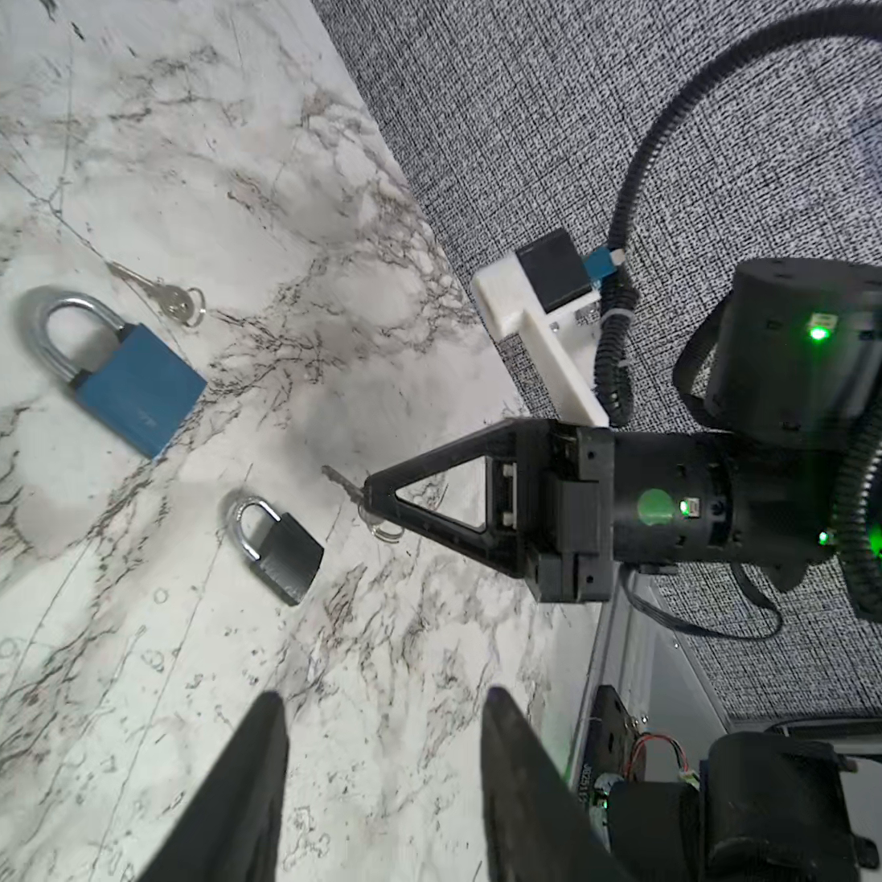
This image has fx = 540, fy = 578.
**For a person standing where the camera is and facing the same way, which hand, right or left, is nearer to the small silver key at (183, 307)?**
left

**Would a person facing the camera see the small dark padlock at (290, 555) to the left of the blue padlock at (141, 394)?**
yes

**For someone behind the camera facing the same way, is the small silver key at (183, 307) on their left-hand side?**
yes

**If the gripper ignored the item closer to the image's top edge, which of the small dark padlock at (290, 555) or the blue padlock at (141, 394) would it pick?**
the small dark padlock

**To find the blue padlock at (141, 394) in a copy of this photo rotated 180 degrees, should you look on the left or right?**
right

